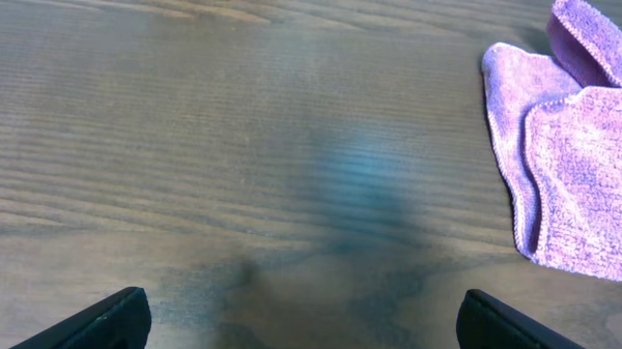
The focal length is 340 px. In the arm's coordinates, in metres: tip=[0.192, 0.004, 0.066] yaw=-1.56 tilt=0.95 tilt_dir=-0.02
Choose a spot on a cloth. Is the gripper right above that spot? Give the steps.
Cloth: at (558, 103)
Going straight down, the gripper lands at: (290, 332)
Error right in the picture ~ 0.184 m
Error up in the picture ~ 0.149 m
Picture right, in the arm's axes = (cos(yaw), sin(yaw)) = (cos(-1.56), sin(-1.56)) = (0.011, -1.000)
Picture up, in the arm's axes = (-sin(yaw), cos(yaw)) = (1.000, 0.011)
Move = error right * picture right + error up * picture up = 0.184 * (0.011, -1.000) + 0.149 * (1.000, 0.011) = (0.151, -0.182) m
New position = tip + move = (0.192, 0.004) + (0.151, -0.182) = (0.343, -0.178) m
Distance to move = sqrt(0.151**2 + (-0.182)**2) = 0.236 m
Lined up (within 0.02 m)? 0.236 >= 0.02, so no
